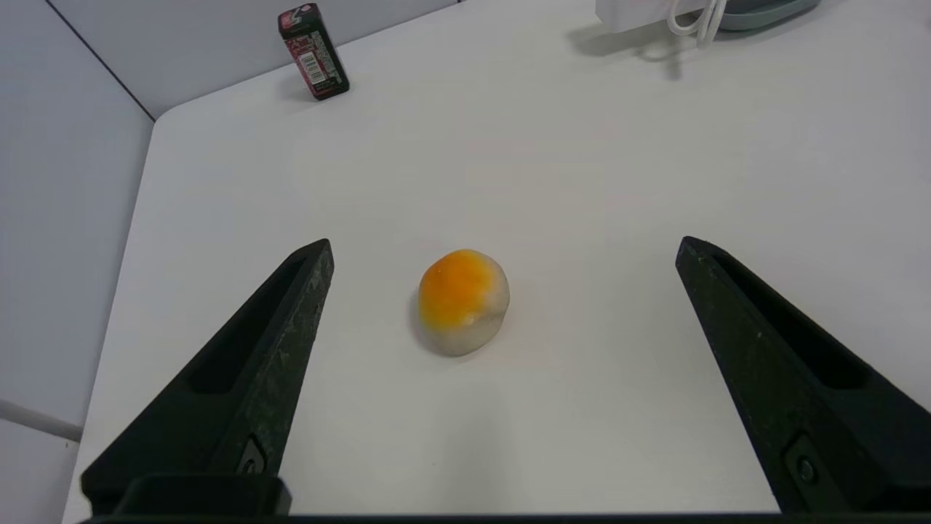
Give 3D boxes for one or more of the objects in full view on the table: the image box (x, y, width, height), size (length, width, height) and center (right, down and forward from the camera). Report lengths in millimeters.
- orange and white ball: [418, 250, 92, 106]; [56, 47, 42]; [1, 28, 287] mm

